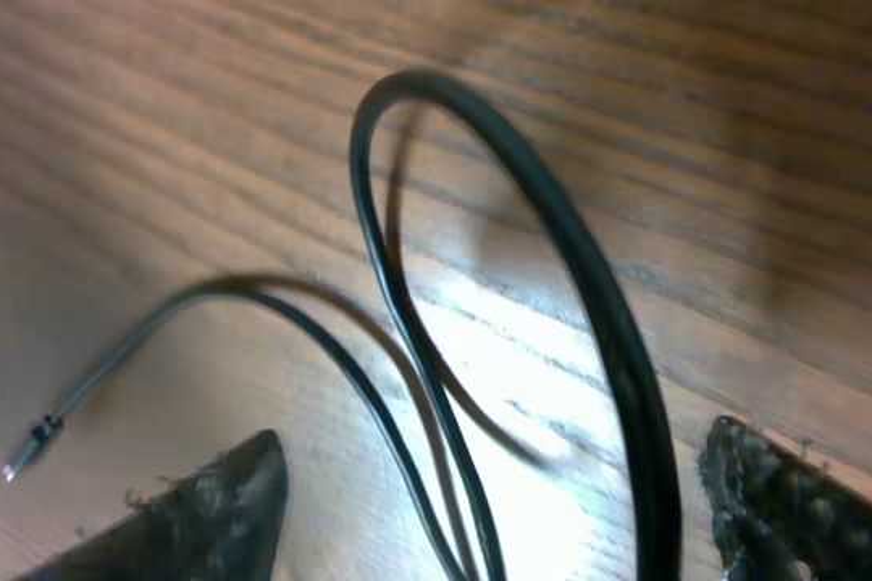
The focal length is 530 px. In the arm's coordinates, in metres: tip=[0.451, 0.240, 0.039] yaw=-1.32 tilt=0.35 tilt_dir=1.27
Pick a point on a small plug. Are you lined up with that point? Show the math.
Small plug: at (44, 433)
Spot straight below the gripper: (536, 378)
Offset right in the image ≈ -0.211 m
Offset up in the image ≈ -0.058 m
Image right, in the arm's axes = (cos(yaw), sin(yaw)) = (cos(-1.32), sin(-1.32)) = (0.248, -0.969)
Image up, in the arm's axes = (-sin(yaw), cos(yaw)) = (0.969, 0.248)
Move = offset right × image right + offset up × image up = -0.211 × (0.248, -0.969) + (-0.058) × (0.969, 0.248) = (-0.109, 0.190) m
New position = tip + move = (0.451, 0.240) + (-0.109, 0.190) = (0.342, 0.430) m
Length of the move = √((-0.109)² + 0.190²) = 0.219 m
Lined up (within 0.02 m)? 0.219 ≥ 0.02, so no
